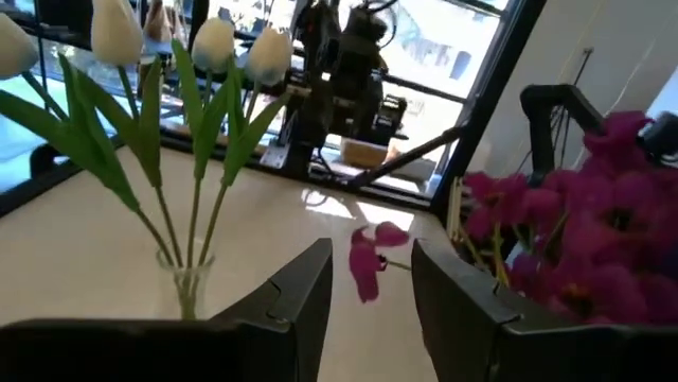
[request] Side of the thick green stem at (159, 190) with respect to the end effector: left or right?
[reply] left
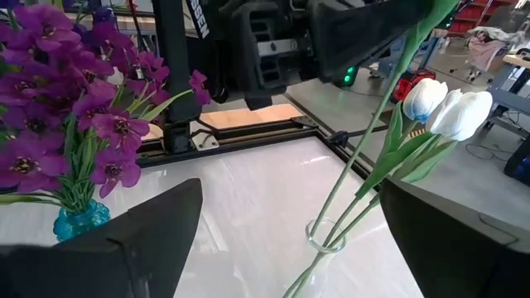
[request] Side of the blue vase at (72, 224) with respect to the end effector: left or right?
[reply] left
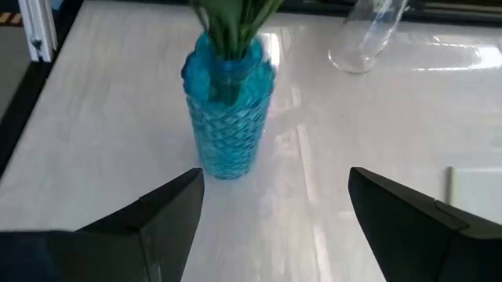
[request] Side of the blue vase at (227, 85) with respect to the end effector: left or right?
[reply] left
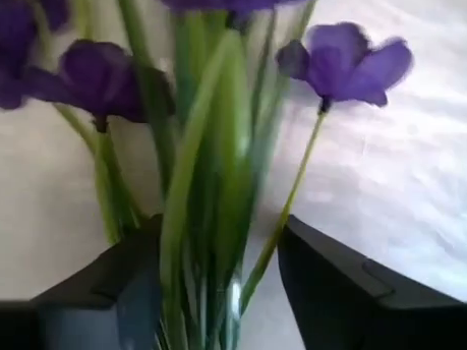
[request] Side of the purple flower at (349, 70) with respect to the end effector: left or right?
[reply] right
